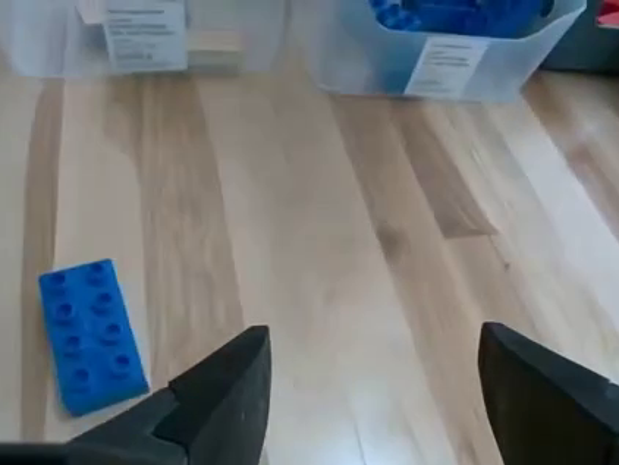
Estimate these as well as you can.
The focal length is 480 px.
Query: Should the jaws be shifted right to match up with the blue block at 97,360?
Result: no
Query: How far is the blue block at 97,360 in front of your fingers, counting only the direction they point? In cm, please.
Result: 7.7
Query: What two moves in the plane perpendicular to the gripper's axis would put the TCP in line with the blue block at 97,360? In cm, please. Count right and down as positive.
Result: -10.7, 5.2
